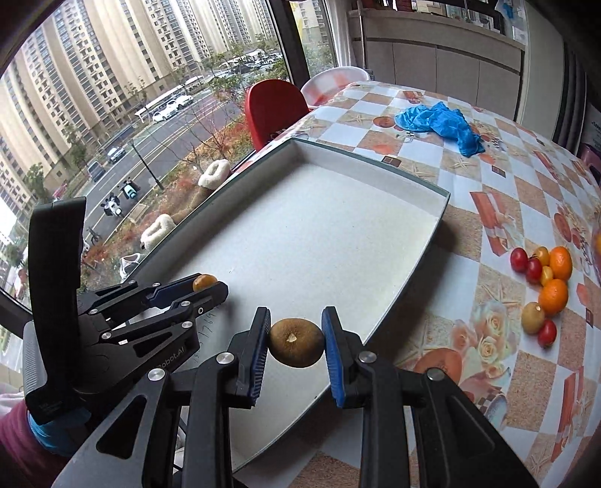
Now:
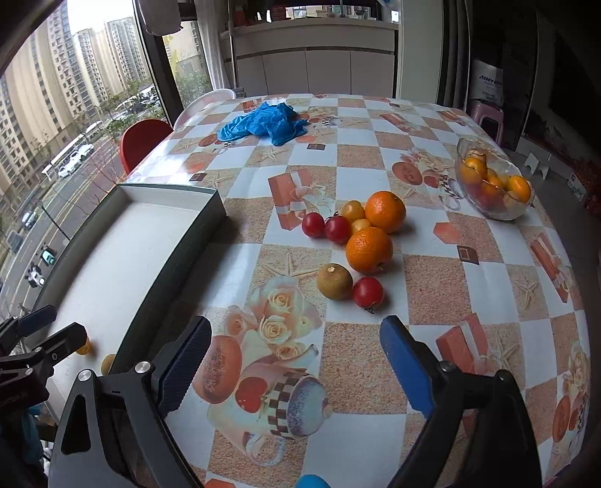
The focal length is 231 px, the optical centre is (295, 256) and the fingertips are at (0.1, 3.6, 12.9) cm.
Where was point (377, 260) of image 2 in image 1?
[559, 309]
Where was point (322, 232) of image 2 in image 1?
[525, 268]
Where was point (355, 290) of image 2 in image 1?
[542, 329]
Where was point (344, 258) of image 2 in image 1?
[535, 297]
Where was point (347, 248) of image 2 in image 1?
[544, 291]
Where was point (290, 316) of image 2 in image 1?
[499, 339]
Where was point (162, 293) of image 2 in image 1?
[405, 291]
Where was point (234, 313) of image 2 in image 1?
[459, 328]
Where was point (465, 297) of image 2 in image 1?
[582, 352]
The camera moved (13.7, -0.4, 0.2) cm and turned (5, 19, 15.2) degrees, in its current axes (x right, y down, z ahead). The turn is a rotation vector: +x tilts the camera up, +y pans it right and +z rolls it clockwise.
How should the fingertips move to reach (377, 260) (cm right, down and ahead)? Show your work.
Same point in image 1: (559, 309)
Lens distortion: too large to triangulate
Depth ≈ 16.0 cm
Right of the camera ≈ 6.0 cm
Down from the camera ≈ 0.3 cm
From the fingertips = (right, down, depth) − fingertips = (6.0, 0.3, 16.0) − (0.1, 3.6, 12.9) = (5.9, -3.3, 3.1) cm
Between the fingers? no
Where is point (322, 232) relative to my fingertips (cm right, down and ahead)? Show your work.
Same point in image 1: (525, 268)
Lens distortion: too large to triangulate
Depth ≈ 20.0 cm
Right of the camera = (x − centre x) × depth / focal length = (322 − 295) × 20.0 / 231 = 2.3 cm
Down from the camera = (y − centre y) × depth / focal length = (232 − 256) × 20.0 / 231 = -2.1 cm
From the fingertips = (right, down, depth) − fingertips = (2.3, -2.1, 20.0) − (0.1, 3.6, 12.9) = (2.2, -5.7, 7.1) cm
Between the fingers? no
